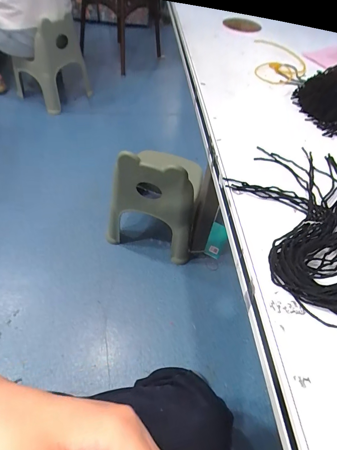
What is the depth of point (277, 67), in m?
0.36
